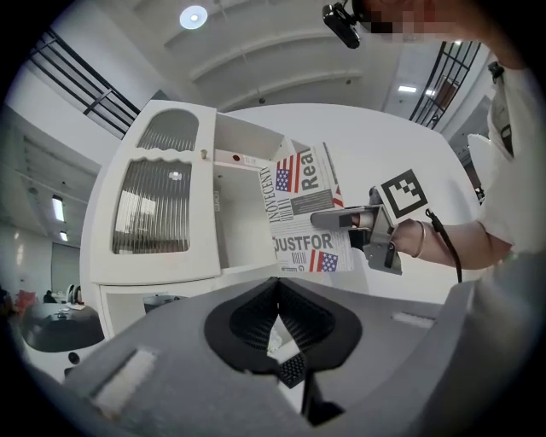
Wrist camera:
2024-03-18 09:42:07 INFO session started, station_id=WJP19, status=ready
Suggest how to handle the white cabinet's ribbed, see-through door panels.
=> Gently, without knocking the panels
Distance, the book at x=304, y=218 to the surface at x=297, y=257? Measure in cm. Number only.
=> 9.5
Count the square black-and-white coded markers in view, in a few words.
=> One marker
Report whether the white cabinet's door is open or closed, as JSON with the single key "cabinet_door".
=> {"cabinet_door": "open"}
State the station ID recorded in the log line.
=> The station ID is WJP19.
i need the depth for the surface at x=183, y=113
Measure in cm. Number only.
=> 35.4
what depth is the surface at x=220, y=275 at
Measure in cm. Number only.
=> 25.9
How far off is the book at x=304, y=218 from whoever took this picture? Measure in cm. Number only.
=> 26.9
